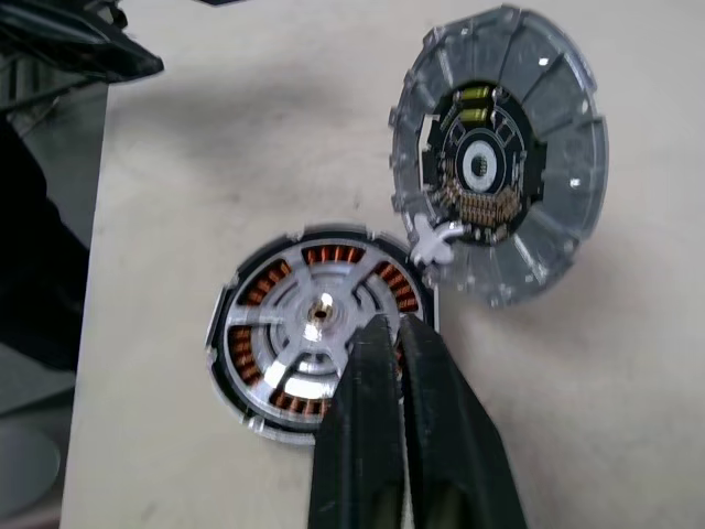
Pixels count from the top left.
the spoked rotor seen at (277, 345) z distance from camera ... 6.5 inches
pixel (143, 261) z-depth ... 8.9 inches
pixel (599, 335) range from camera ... 6.4 inches
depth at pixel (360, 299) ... 6.4 inches
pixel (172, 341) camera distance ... 7.6 inches
